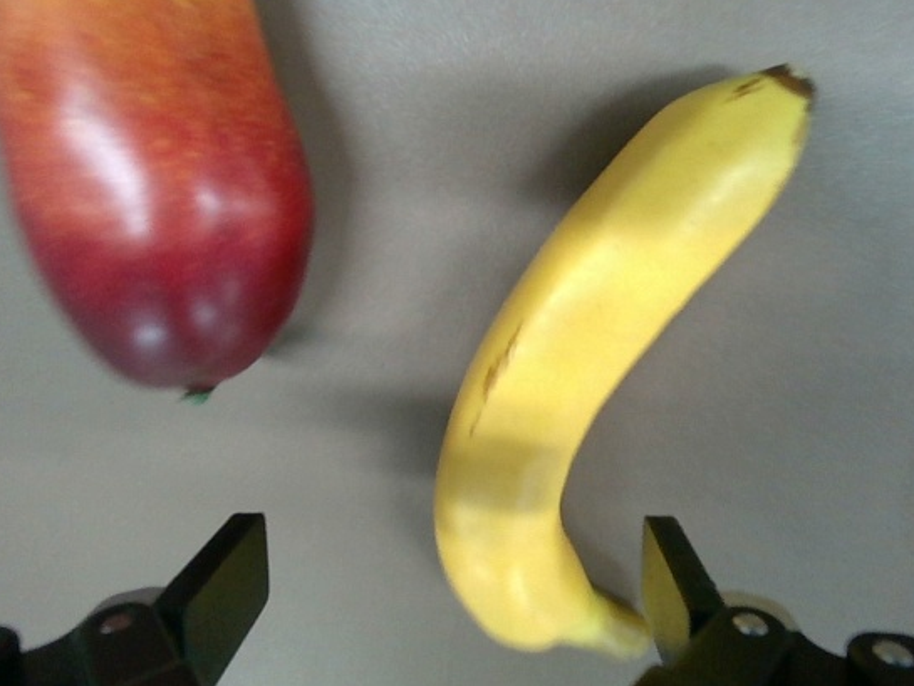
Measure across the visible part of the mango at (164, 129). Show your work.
Physical size ~ 5.9 cm
Endpoints: (7, 172), (282, 97)
Size in the image = sqrt((282 - 7)**2 + (172 - 97)**2) = 285 px
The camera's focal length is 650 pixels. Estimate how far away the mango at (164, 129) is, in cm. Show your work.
Depth = focal length * physical size / size in the image = 650 * 5.9 / 285 = 13.5 cm
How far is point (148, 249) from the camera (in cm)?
13.9
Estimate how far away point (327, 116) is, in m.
0.18
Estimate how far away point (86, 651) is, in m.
0.10
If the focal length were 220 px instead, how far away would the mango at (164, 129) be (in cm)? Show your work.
Depth = focal length * physical size / size in the image = 220 * 5.9 / 285 = 4.6 cm
